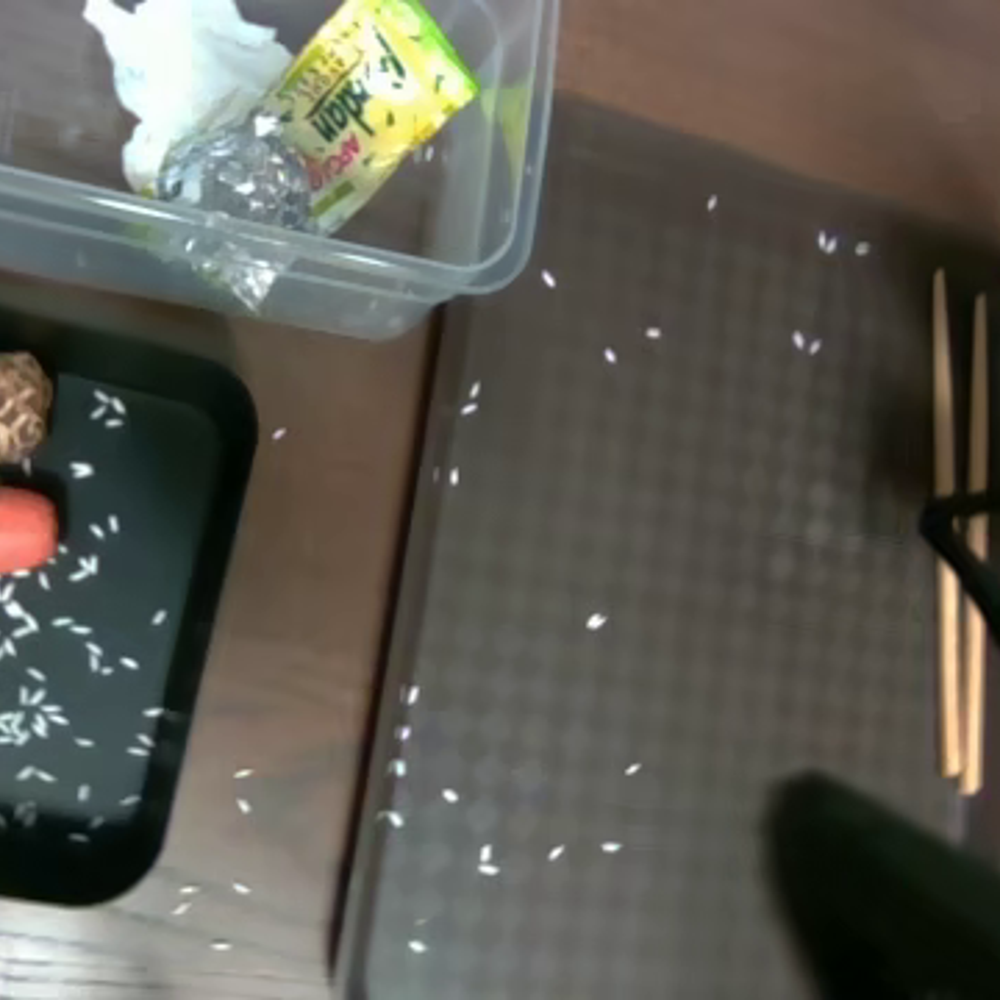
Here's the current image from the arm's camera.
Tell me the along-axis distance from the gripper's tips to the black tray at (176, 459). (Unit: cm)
24.2 cm.
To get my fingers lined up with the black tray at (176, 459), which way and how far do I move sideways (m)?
0.075 m to the left.
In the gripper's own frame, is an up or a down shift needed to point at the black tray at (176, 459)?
Down.
